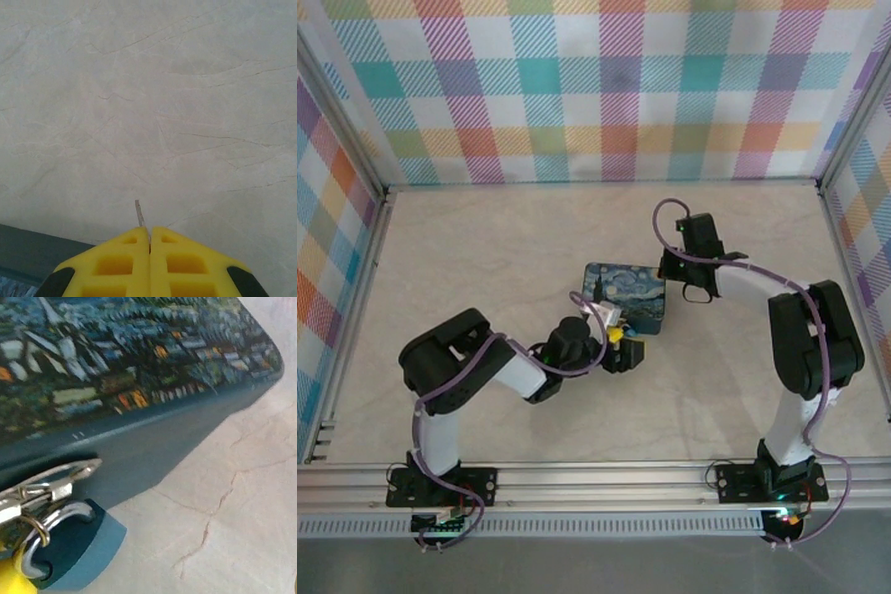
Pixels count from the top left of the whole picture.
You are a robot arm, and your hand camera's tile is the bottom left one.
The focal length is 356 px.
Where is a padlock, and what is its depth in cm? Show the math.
Location: (80, 551)
Endpoints: (34, 583), (106, 512)
Apparent size = sqrt((106 - 34)**2 + (583 - 512)**2) = 101 px
Actual size ~ 2.5 cm
Distance = focal length * actual size / apparent size = 356 * 2.5 / 101 = 8.8 cm
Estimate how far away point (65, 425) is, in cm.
6.5
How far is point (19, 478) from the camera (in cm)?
6.4
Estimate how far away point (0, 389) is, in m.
0.062
